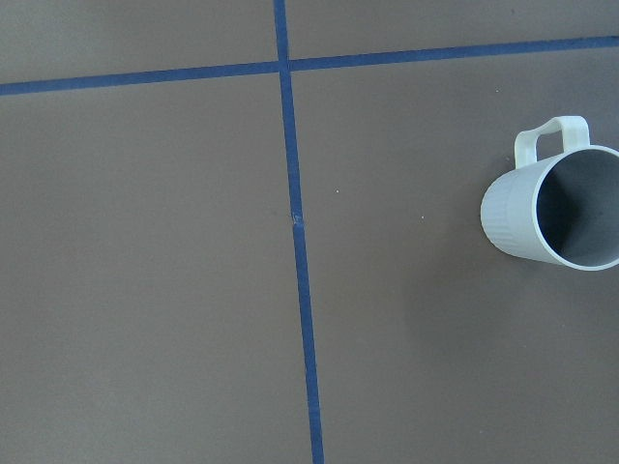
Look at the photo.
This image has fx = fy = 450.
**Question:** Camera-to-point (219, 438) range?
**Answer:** Maybe 393 mm.

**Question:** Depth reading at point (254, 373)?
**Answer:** The depth is 393 mm.

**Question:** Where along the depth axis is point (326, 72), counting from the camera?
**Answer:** 393 mm or so.

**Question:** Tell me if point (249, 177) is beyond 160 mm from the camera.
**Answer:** yes

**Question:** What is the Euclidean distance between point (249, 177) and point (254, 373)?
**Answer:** Around 172 mm.

